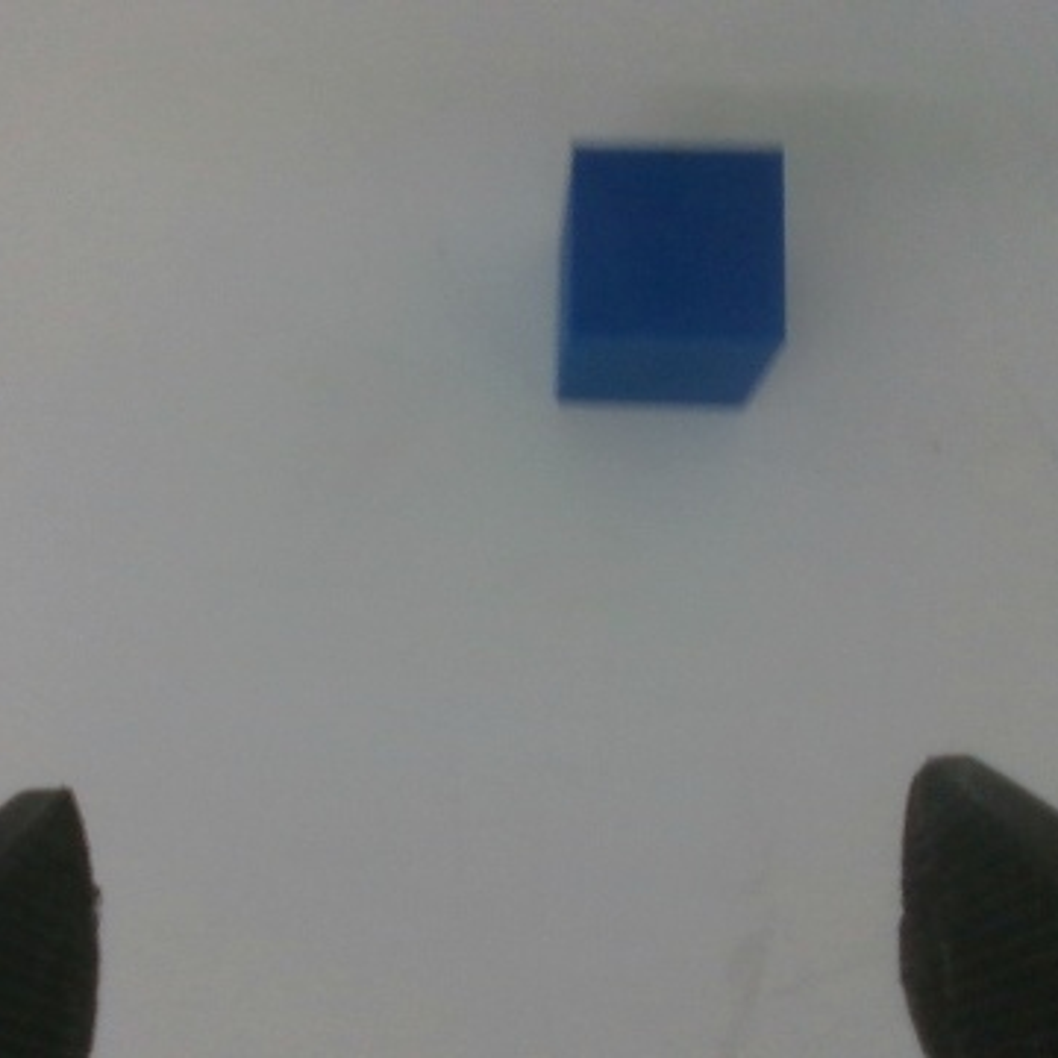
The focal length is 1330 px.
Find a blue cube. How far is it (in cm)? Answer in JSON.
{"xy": [671, 271], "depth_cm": 30.0}
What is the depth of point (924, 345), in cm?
35.0
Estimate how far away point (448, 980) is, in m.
0.318
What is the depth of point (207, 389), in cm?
35.5
